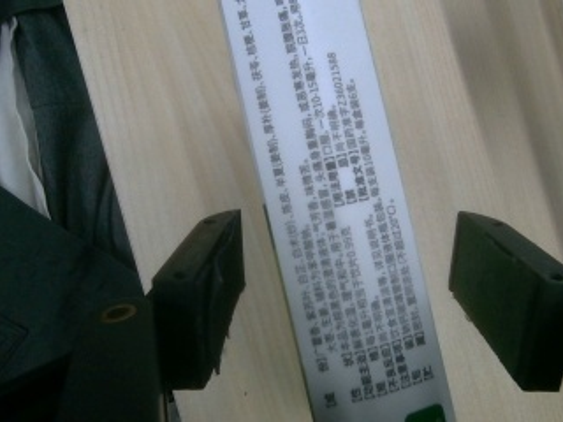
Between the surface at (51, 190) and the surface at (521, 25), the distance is 26.6 centimeters.
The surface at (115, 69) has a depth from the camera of 16.7 centimeters.
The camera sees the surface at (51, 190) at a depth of 23.8 centimeters.
